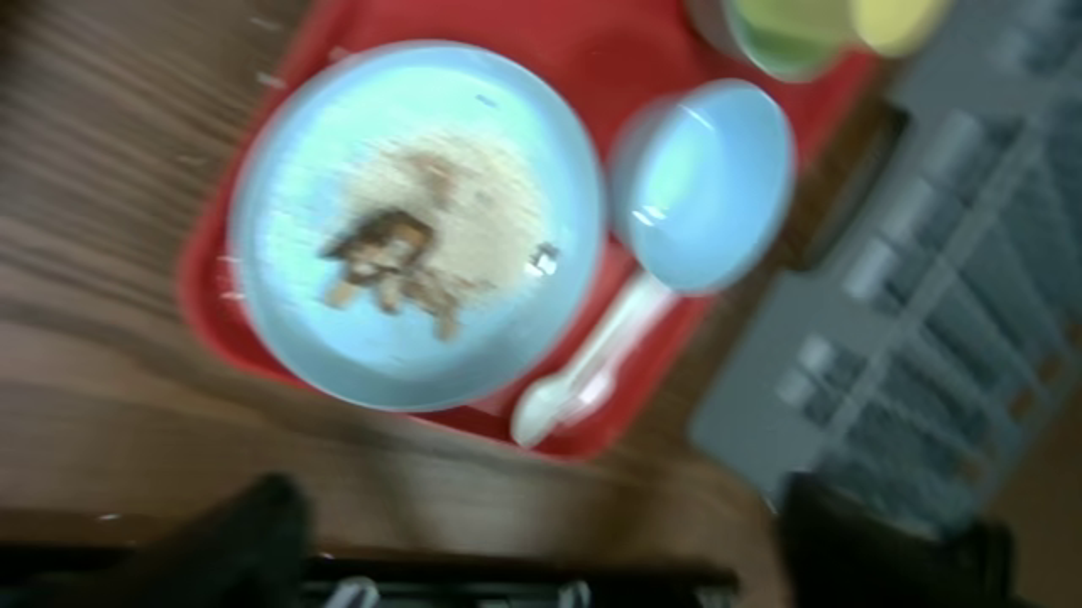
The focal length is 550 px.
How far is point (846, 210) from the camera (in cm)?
43.9
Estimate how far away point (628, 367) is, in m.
0.40
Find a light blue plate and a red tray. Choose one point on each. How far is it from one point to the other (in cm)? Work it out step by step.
Light blue plate: at (369, 355), depth ~ 29.0 cm
Red tray: at (614, 49), depth ~ 29.3 cm
Offset in the image plane ~ 20.9 cm
Depth offset = 29.3 - 29.0 = 0.3 cm
Straight-line distance = sqrt(offset in the image plane**2 + depth offset**2) = sqrt(20.9**2 + 0.3**2) = 20.9 cm
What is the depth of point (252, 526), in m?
0.08
